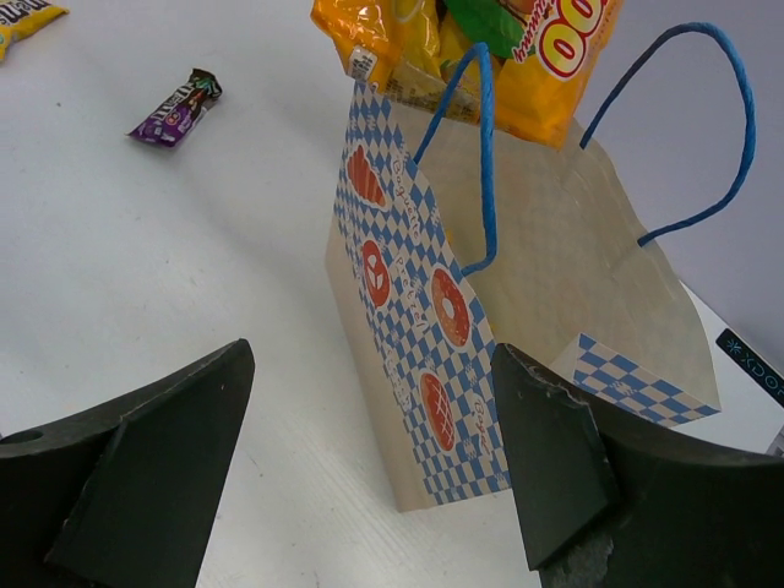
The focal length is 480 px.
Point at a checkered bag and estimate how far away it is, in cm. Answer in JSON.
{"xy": [561, 284], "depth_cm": 38.8}
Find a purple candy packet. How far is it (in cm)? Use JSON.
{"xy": [184, 109], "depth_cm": 58.3}
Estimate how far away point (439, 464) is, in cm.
33.0
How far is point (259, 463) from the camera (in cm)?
44.7
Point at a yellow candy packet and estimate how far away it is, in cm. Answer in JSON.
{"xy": [545, 43], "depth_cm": 21.2}
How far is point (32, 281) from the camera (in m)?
0.485
